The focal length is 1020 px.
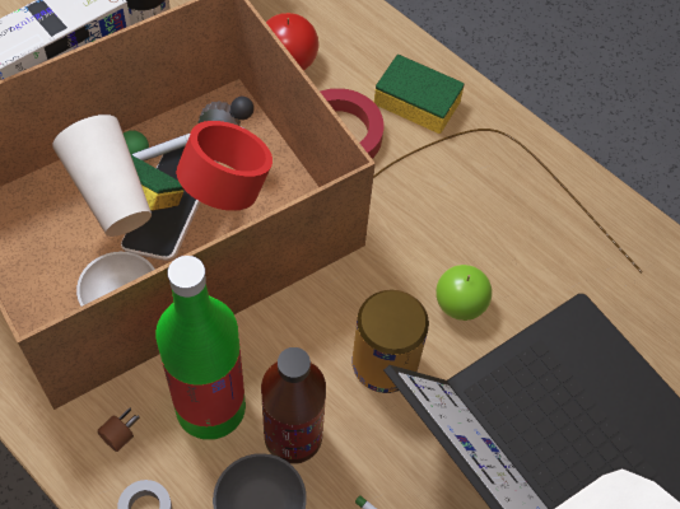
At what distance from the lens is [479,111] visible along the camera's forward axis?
4.356 ft

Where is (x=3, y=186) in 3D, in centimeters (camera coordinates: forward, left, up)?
(123.6, 40.8, 8.3)

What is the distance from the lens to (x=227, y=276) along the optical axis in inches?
42.68

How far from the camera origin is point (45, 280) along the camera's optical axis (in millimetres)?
1174

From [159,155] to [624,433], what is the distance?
25.10 inches

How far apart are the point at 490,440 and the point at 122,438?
38.3 centimetres

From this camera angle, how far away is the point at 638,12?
8.705ft

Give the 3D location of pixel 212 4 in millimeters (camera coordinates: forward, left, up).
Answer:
(1195, 150, 293)

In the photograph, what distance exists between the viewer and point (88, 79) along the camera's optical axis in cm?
117.6

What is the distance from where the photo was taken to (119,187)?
1060mm

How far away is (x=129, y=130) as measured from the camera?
1286 mm

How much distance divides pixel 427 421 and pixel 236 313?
0.319m

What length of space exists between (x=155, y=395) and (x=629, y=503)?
71.0 cm

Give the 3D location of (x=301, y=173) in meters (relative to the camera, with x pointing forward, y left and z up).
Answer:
(1.264, 0.048, 0.100)

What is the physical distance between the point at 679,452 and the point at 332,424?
14.56 inches

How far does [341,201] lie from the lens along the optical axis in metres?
1.097

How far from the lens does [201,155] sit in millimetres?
1043
